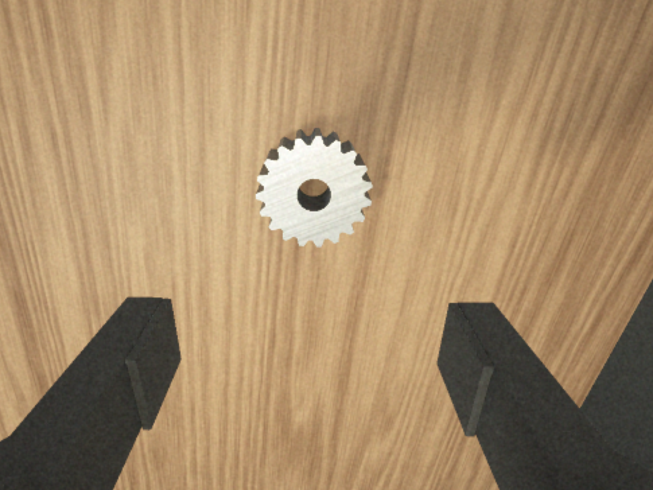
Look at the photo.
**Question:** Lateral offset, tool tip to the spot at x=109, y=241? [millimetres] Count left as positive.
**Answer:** 102

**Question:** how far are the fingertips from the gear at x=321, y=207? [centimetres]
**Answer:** 8.2

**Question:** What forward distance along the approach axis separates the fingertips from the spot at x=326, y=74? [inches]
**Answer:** 3.9

